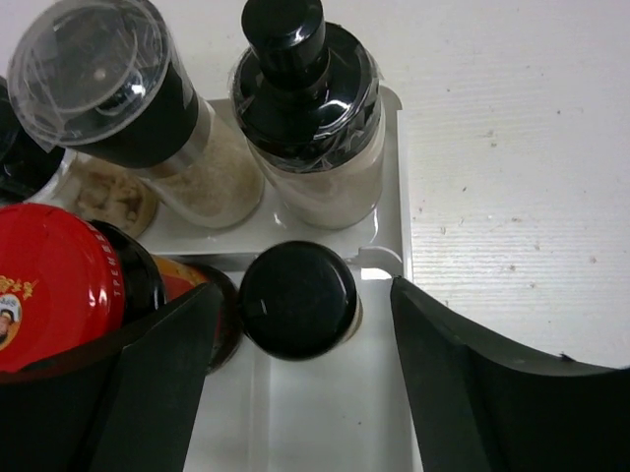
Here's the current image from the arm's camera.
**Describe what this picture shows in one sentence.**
Two dark gripper fingers reach toward a small black-capped container in a white tray that also holds a red-lidded jar and other seasoning-style bottles, on a pale, speckled surface.

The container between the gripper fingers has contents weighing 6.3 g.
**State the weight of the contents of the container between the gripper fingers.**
6.3 g

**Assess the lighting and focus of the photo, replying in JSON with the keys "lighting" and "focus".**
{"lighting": "fairly dim and soft, with some bright reflections on shiny surfaces", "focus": "slightly soft, but the main objects are recognisable"}

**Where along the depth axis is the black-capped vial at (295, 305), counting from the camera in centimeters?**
12.8

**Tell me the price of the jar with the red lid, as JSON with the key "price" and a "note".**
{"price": null, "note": "The price can't be told from the photo."}

